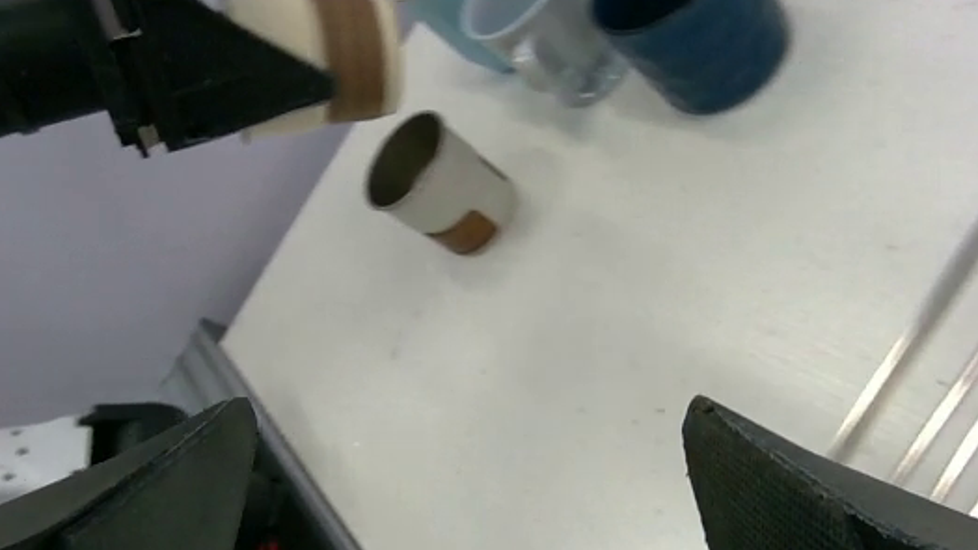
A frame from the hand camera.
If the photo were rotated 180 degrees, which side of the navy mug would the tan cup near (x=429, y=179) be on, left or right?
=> Right.
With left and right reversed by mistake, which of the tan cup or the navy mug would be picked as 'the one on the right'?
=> The tan cup.
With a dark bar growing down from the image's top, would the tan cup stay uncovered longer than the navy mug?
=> Yes.
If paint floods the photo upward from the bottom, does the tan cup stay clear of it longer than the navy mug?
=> No.
